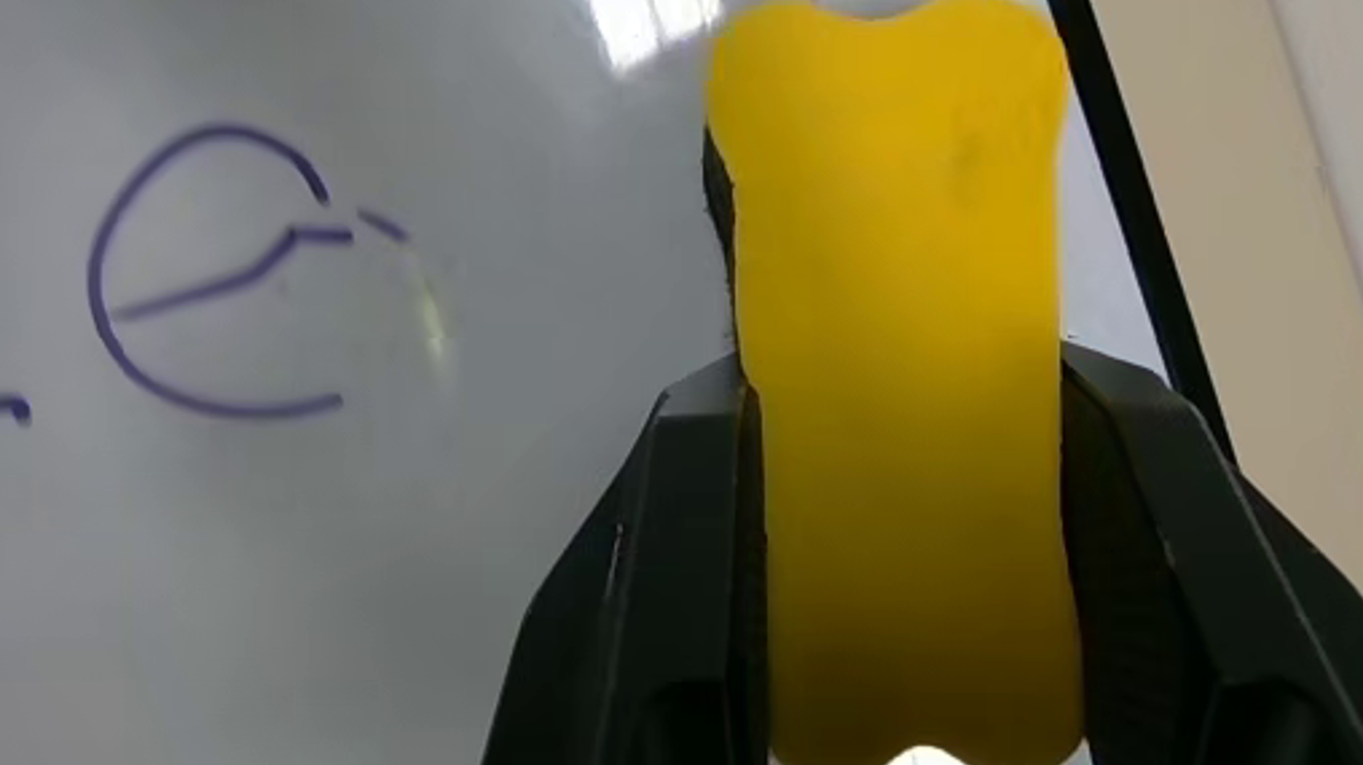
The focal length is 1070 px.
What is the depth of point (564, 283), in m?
0.114
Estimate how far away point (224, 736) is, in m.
0.111
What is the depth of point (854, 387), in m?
0.088
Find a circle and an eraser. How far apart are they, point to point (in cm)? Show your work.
Circle: pixel (224, 283), depth ≈ 11.0 cm
Eraser: pixel (892, 433), depth ≈ 8.7 cm
Difference in the image plane ≈ 6.9 cm
Depth difference = 11.0 - 8.7 = 2.3 cm
Distance = √(difference in the image plane² + depth difference²) = √(6.9² + 2.3²) = 7.3 cm
